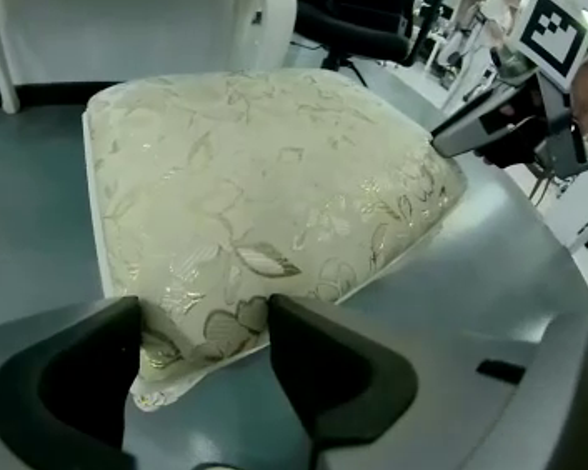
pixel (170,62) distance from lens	28.4 inches
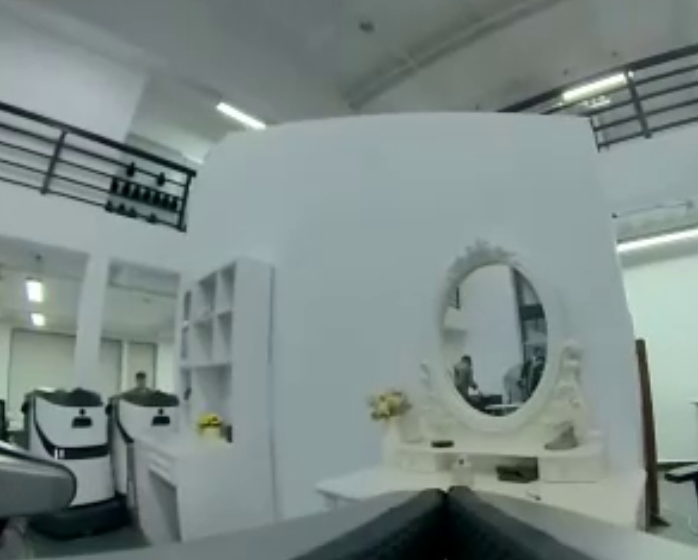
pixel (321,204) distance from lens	88.1 inches
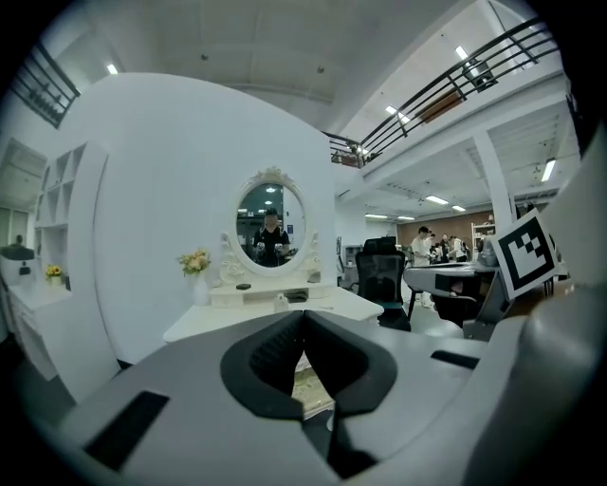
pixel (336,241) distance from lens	43.3 inches
